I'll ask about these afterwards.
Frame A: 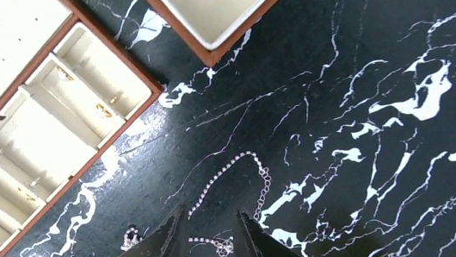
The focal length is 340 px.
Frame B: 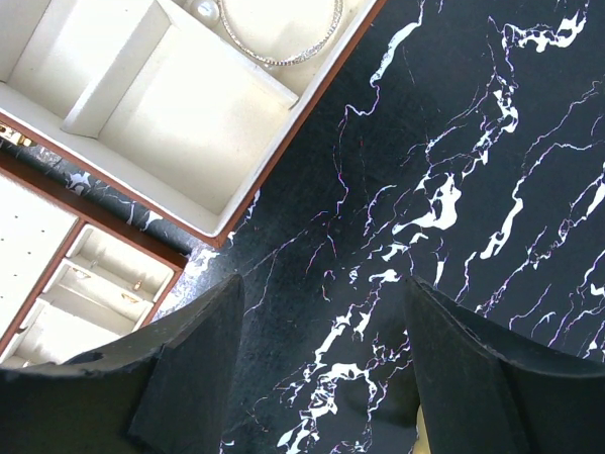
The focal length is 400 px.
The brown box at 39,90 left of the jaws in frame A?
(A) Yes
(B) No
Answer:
A
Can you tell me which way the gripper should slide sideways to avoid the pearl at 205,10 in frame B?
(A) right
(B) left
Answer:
A
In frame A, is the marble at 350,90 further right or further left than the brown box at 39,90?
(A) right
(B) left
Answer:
A
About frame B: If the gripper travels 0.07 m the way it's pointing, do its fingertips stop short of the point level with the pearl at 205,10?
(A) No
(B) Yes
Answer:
B
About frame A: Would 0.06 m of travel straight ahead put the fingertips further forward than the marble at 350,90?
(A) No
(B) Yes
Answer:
A
